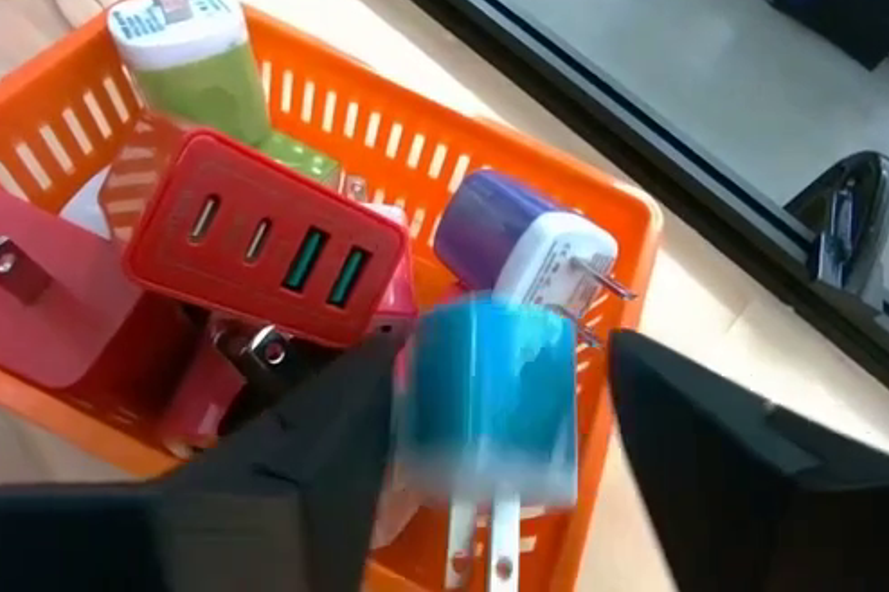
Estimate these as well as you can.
How far past the fingertips, in the pointing direction, is the orange basket at (33,116)? -> 4 centimetres
lateral delta fingertips to the orange basket at (33,116) -> 11 centimetres left
Tell me how far into the scene the blue charger plug at (490,402) sits, measured from the camera. -> 11 centimetres
Compute the up-down displacement of the orange basket at (33,116) from the gripper's pointing axis in the end effector's frame. -> 4 centimetres up
